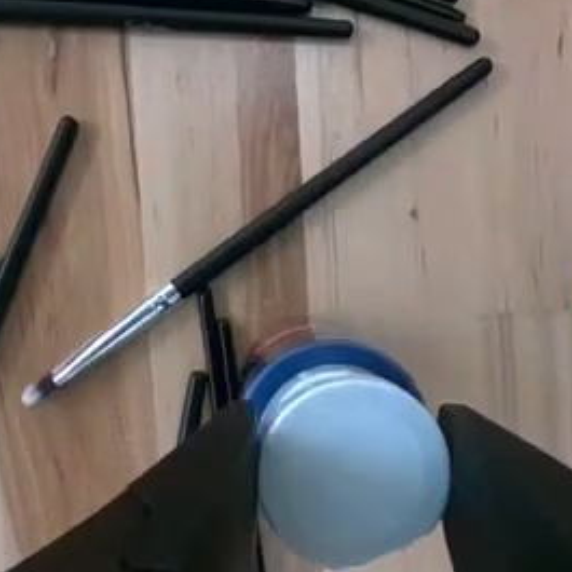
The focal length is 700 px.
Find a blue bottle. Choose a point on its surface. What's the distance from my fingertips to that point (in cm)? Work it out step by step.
Where the fingertips would meet: at (350, 449), depth ≈ 11.0 cm
Blue bottle: at (333, 452), depth ≈ 9.4 cm
Forward = object depth - fingertip depth = 9.4 - 11.0 = -1.6 cm
Right of the fingertips ≈ -0.4 cm
Down from the fingertips ≈ -0.2 cm
Total distance = √(forward² + right² + down²) = √((-1.6)² + (-0.4)² + (-0.2)²) = 1.7 cm
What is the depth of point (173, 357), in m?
0.192
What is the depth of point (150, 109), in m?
0.188
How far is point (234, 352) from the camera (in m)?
0.192
